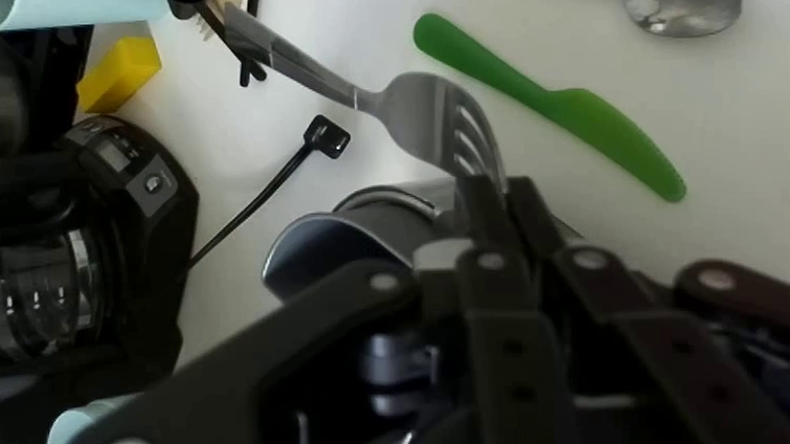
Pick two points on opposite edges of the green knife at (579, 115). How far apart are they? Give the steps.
Physical size ≈ 16.6 cm
Opposite edges: (420, 18), (681, 178)
Size in the image = √((681 − 420)² + (178 − 18)²) = 306 px
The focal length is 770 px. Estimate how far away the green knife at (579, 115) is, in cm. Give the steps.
Distance from the camera = focal length × physical size ÷ size in the image = 770 × 16.6 ÷ 306 = 41.8 cm
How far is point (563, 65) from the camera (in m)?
0.39
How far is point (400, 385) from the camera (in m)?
0.12
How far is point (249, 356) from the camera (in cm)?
10.2
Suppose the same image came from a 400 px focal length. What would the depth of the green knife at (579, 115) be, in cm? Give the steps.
Distance from the camera = focal length × physical size ÷ size in the image = 400 × 16.6 ÷ 306 = 21.7 cm
